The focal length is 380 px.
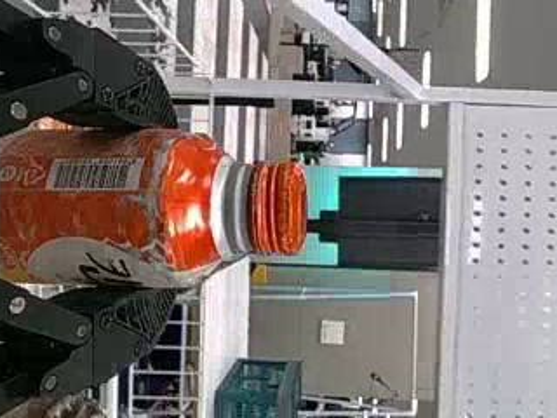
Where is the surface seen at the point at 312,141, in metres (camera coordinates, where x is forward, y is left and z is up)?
(8.098, -0.746, 1.445)

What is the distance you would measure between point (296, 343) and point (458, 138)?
1.852 m

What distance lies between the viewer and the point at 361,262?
1.354 meters

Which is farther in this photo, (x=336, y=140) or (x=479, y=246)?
(x=336, y=140)

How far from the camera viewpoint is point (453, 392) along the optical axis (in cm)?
36.7

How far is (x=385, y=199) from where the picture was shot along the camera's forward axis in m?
1.306

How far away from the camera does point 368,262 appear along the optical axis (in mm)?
1348

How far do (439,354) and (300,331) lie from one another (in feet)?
5.696

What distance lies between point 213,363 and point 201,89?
3.169ft

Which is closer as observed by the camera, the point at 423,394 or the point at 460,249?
the point at 460,249

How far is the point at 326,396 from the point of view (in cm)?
200.8

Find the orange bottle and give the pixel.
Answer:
(187,204)

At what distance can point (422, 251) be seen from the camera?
1304 mm

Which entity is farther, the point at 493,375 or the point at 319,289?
the point at 319,289

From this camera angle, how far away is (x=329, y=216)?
1.278m

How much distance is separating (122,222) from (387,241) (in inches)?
49.66

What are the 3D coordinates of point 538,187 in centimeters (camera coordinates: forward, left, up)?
(35.6, -26.3, 2.2)

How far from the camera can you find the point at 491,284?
363 mm
